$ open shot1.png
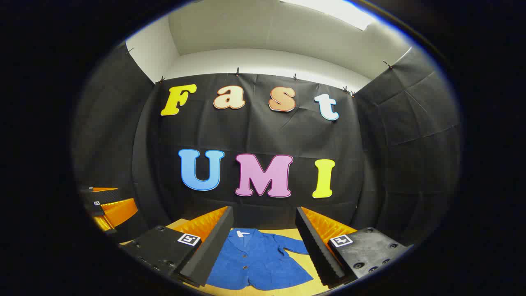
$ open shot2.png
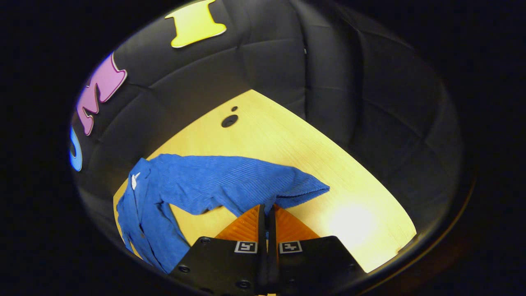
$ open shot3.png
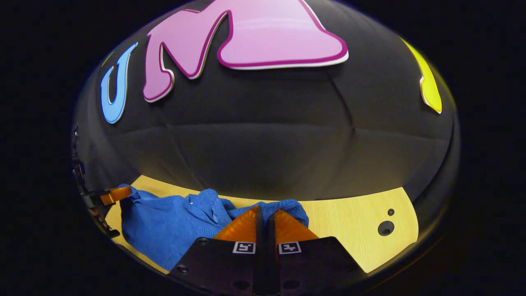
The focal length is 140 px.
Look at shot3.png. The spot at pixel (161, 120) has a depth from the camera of 201 mm.
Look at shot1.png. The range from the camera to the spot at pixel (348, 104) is 1020 mm.
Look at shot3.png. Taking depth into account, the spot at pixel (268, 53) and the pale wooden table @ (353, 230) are 392 mm apart.
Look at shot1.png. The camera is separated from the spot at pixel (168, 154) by 775 mm.
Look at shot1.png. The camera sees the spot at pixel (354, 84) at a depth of 1402 mm.
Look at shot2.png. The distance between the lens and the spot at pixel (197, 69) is 292 mm.
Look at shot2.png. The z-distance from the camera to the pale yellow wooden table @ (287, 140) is 245 mm.
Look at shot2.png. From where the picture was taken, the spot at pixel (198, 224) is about 180 mm away.
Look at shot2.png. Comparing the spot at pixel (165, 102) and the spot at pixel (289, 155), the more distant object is the spot at pixel (165, 102).
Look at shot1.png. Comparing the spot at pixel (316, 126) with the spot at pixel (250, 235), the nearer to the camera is the spot at pixel (250, 235).
